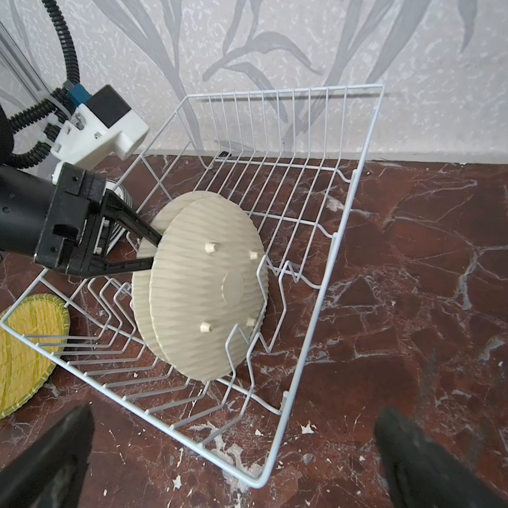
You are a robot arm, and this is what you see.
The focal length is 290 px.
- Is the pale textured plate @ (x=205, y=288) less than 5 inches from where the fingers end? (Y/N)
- N
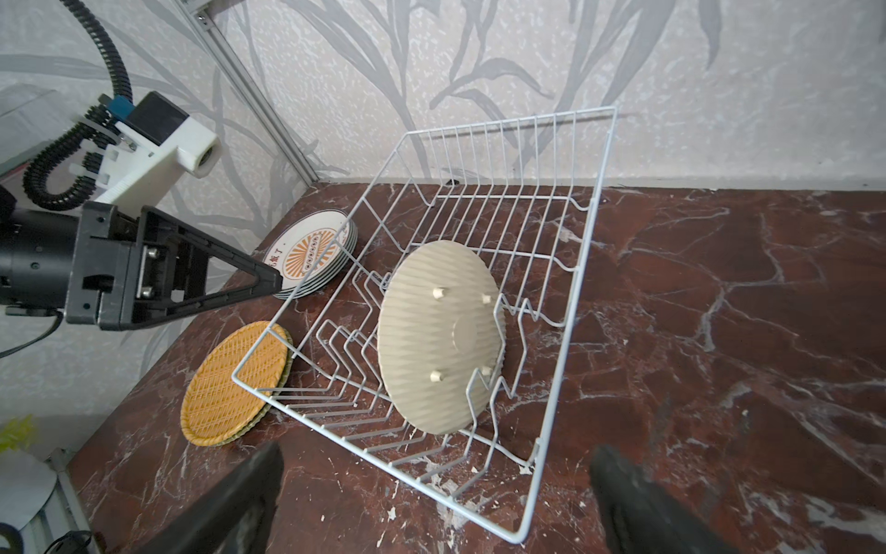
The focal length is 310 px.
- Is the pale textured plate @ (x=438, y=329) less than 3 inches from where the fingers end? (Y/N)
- N
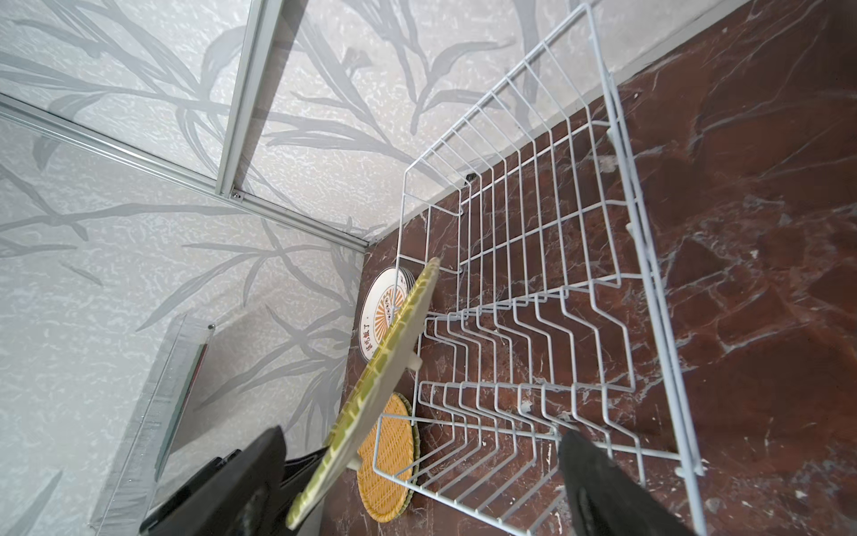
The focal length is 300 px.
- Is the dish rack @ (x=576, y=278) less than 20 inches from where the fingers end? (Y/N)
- Y
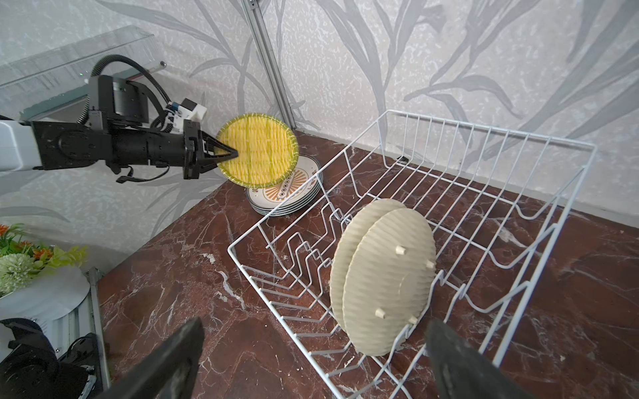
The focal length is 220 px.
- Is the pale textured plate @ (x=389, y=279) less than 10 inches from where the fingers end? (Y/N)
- Y
